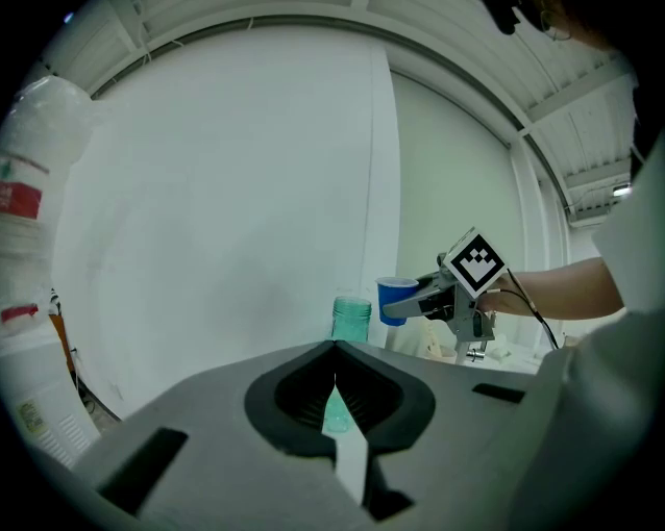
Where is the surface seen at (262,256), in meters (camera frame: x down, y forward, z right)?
(-0.020, 0.341, -0.160)

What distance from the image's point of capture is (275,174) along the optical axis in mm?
348

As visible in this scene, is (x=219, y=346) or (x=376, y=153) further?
(x=376, y=153)

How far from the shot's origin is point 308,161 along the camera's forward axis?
1.183ft

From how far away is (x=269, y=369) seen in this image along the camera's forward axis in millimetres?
67

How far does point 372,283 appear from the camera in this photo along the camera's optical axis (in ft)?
1.23

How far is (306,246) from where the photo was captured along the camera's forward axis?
1.169 ft

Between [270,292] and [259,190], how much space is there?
24.8 cm

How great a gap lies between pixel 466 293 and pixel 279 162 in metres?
0.47

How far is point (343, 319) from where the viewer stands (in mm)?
232

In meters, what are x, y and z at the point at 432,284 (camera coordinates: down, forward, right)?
(0.029, 0.210, 0.147)

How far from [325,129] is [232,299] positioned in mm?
520

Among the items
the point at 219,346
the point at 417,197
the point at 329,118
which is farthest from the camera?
the point at 417,197

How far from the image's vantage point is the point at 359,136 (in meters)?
0.39

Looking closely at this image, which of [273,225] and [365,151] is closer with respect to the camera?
[273,225]

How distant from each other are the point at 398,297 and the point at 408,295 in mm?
15

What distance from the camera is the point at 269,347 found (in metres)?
0.34
